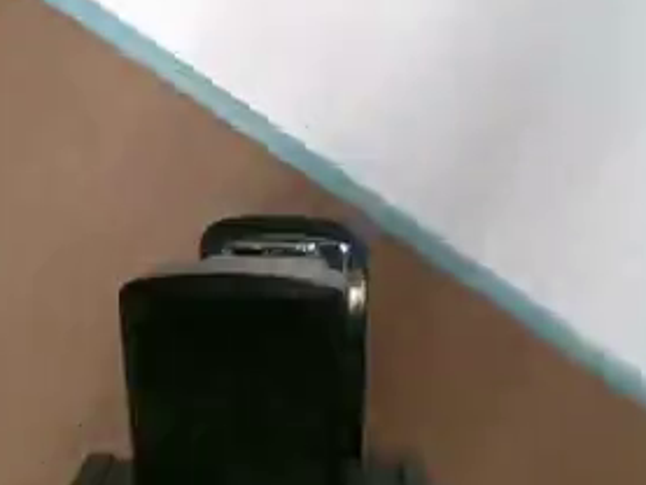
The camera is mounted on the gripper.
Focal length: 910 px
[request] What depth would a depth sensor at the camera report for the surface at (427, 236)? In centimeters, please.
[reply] 34.3 centimeters from the camera.
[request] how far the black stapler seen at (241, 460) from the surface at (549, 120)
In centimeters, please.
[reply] Best guess: 24.8 centimeters.
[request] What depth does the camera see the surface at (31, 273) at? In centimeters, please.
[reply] About 33.4 centimeters.
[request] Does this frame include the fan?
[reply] no
